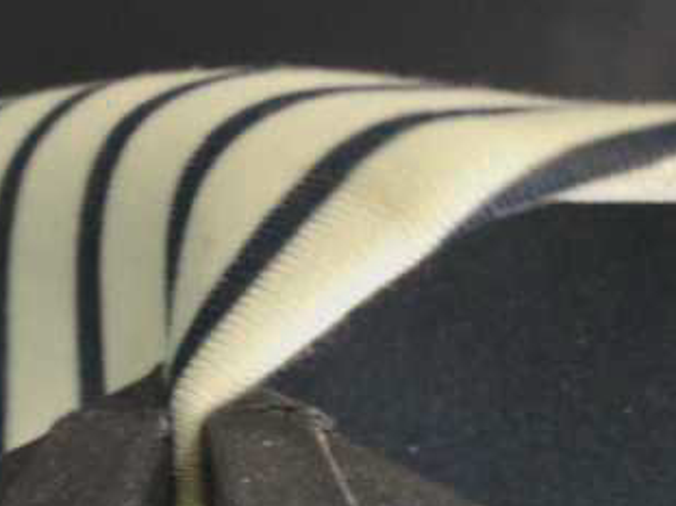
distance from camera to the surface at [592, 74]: 10.9 in
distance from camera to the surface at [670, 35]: 10.8 in
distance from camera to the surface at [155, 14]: 10.8 in
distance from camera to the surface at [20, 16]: 10.7 in
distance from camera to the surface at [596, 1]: 10.8 in
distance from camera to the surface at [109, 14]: 10.8 in
